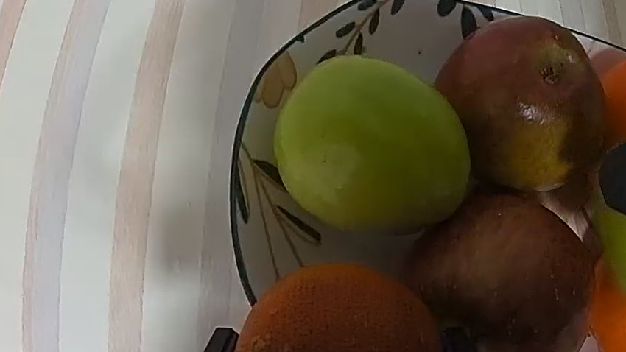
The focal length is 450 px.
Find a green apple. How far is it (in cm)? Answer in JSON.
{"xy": [371, 149], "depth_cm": 11.7}
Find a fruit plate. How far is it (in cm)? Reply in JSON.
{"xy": [412, 29], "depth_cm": 16.4}
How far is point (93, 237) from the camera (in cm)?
15.4
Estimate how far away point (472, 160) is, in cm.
13.9
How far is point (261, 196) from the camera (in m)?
0.145
